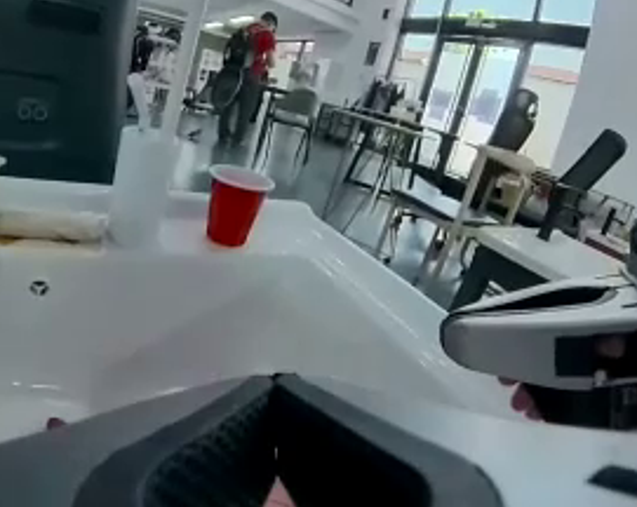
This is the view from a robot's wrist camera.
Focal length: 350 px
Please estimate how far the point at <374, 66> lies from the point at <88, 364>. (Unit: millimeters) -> 6499 mm
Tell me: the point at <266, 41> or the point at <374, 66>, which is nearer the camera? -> The point at <266, 41>
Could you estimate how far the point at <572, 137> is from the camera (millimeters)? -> 3635 mm
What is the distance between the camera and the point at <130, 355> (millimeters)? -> 333 mm
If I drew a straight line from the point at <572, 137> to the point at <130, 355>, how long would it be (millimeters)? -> 4784 mm
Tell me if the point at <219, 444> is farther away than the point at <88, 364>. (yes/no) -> No
